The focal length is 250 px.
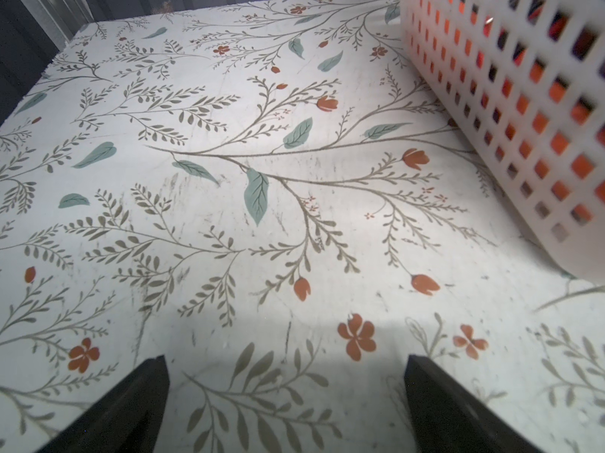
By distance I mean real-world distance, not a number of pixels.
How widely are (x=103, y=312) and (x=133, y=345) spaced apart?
0.03m

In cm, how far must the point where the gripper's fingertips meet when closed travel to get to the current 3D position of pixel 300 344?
1.9

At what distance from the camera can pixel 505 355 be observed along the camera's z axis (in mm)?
109

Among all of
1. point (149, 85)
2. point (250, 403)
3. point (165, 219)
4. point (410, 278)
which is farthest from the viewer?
point (149, 85)

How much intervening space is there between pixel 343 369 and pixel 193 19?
13.64 inches

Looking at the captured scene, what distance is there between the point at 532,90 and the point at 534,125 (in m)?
0.01

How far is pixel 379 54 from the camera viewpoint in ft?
0.71

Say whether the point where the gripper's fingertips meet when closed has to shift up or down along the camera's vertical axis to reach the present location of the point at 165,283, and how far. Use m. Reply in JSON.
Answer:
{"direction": "up", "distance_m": 0.022}

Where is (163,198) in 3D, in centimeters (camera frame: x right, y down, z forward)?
(-8.9, -1.6, 15.5)

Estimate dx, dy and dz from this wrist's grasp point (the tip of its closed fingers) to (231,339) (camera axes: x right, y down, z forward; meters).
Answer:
(-0.025, -0.002, 0.020)

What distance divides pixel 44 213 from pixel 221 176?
0.394ft

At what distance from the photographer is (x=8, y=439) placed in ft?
0.32

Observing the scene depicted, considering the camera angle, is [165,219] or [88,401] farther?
[165,219]

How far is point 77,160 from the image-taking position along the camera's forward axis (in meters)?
0.18

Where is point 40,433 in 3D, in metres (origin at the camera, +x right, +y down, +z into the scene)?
(-0.111, 0.082, 0.099)

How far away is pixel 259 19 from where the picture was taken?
26.0 centimetres

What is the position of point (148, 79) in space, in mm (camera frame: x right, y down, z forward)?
(-141, -126, 221)

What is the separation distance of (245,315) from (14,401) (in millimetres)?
110

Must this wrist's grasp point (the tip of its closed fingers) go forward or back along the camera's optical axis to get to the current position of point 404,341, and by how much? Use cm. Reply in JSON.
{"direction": "forward", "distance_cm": 1.8}

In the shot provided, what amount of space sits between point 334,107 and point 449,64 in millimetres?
70

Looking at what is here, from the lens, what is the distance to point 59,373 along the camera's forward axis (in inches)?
4.30

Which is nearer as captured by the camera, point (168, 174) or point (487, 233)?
point (487, 233)

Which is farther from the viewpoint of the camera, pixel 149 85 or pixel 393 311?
pixel 149 85

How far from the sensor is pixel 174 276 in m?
0.13

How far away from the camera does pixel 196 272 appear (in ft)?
0.43

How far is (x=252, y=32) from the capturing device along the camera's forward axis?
9.79 inches

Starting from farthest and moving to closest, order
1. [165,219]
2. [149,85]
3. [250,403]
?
[149,85] > [165,219] > [250,403]
